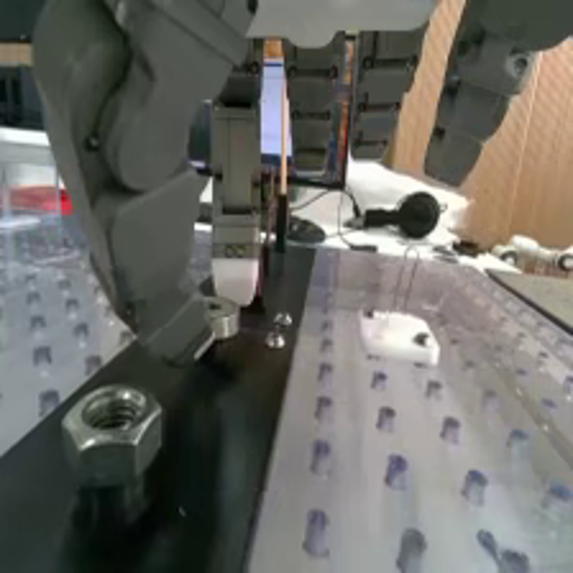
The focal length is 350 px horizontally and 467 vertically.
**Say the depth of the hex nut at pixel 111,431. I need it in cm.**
Around 7.3 cm.

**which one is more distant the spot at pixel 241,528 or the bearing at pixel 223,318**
The bearing at pixel 223,318.

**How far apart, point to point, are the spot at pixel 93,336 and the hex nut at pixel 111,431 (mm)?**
Around 111 mm.

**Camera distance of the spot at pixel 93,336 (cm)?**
Around 16.7 cm.

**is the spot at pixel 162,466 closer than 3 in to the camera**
No.

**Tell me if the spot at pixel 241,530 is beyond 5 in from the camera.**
No.

